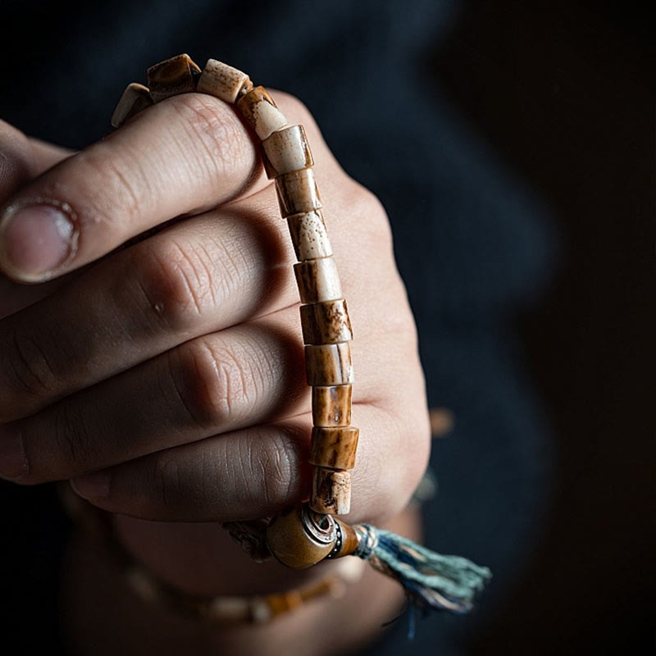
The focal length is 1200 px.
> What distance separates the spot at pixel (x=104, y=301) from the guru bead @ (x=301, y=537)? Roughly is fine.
63 millimetres.
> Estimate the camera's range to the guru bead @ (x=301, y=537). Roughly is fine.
246 millimetres.
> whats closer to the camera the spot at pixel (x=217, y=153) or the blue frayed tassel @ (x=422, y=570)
The spot at pixel (x=217, y=153).
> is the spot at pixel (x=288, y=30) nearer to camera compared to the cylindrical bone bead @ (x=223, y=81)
Nope.
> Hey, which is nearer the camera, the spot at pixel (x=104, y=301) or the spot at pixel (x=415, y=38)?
The spot at pixel (x=104, y=301).
